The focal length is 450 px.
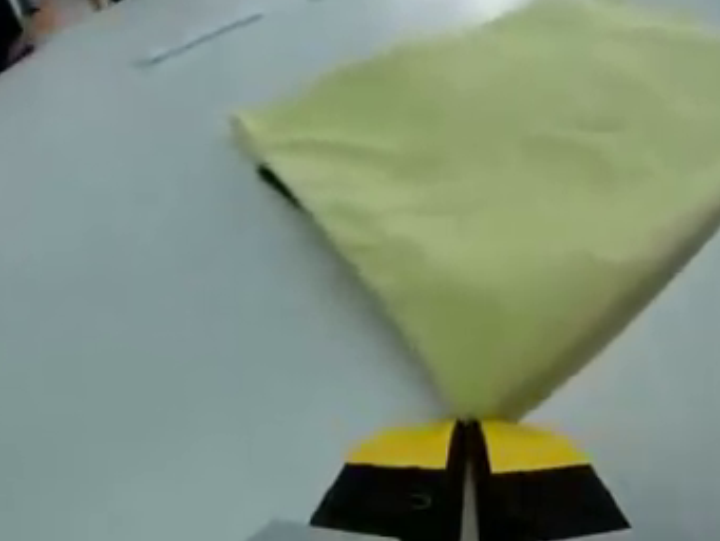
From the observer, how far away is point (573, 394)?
12.3 cm

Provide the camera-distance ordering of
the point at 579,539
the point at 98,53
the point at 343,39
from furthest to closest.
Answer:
1. the point at 98,53
2. the point at 343,39
3. the point at 579,539

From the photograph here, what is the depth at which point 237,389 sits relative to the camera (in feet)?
0.490

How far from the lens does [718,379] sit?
4.31 inches

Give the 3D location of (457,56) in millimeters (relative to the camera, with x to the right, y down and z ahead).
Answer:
(58, -138, 262)

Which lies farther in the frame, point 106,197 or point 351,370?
point 106,197

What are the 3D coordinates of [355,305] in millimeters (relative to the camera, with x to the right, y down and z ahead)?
(-2, 12, 162)

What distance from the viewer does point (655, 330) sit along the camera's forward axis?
0.127m

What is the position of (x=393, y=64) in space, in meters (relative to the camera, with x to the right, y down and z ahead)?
(0.017, -0.131, 0.267)

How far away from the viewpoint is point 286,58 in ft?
1.035

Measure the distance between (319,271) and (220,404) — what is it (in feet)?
0.209

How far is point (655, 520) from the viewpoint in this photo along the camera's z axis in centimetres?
9.2

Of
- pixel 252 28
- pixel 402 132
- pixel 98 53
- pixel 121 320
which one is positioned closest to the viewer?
pixel 121 320

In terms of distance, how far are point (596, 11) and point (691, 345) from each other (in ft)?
1.017

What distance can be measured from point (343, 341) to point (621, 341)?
0.094 m

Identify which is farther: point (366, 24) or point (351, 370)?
point (366, 24)

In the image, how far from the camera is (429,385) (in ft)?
0.448

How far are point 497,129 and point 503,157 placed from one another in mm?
22

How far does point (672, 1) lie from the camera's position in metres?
0.313

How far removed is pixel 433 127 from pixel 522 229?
0.256ft

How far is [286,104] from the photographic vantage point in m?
0.260

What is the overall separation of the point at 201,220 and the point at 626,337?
0.621ft
